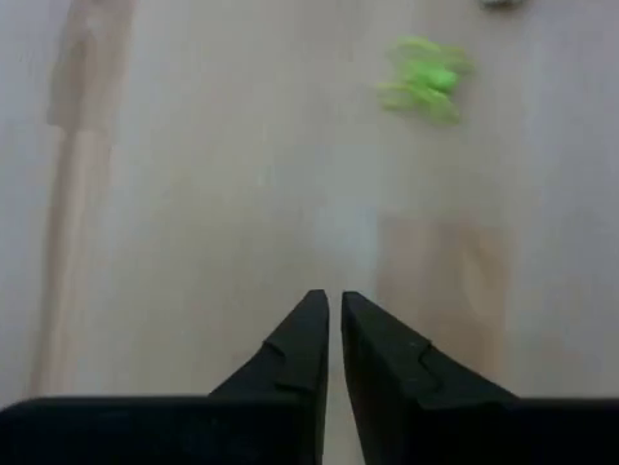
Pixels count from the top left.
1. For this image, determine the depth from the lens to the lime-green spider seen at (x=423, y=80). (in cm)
It's roughly 13.8 cm from the lens.
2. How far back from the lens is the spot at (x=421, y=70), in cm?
Looks like 13.8 cm.
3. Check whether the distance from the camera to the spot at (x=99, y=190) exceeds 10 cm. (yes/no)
Yes
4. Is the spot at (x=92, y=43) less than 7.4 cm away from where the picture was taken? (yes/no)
No
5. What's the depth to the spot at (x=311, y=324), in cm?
Looks like 8.3 cm.
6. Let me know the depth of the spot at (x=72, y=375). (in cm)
It's about 12.3 cm away.
